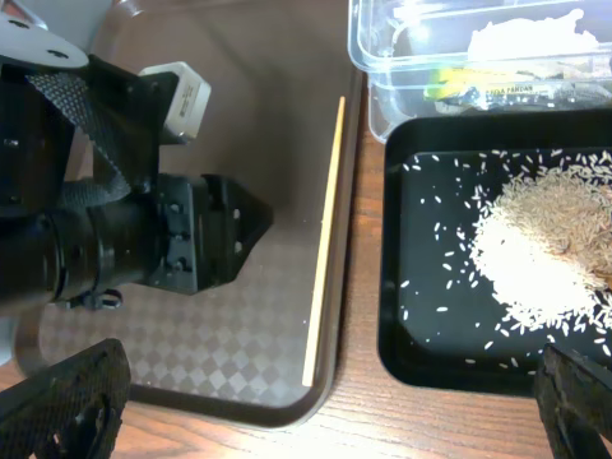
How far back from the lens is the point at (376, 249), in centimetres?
It's about 32.2 cm away.
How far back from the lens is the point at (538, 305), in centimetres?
It's about 27.8 cm away.
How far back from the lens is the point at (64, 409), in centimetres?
It's about 7.6 cm away.
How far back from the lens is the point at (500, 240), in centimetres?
It's about 29.5 cm away.
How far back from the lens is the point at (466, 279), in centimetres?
It's about 29.6 cm away.
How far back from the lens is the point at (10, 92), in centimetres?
It's about 13.9 cm away.
